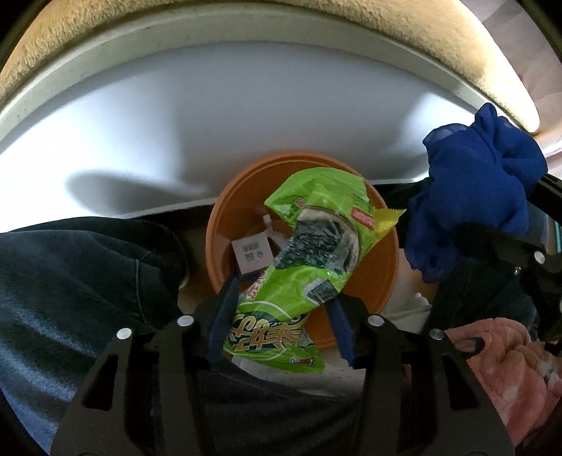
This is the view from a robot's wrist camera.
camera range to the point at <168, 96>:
12.9 centimeters.
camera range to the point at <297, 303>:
9.0 centimeters.
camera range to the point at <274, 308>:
9.2 centimeters.
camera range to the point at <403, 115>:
20.9 centimeters.
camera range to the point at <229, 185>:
22.8 centimeters.
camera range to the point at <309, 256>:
9.0 centimeters.
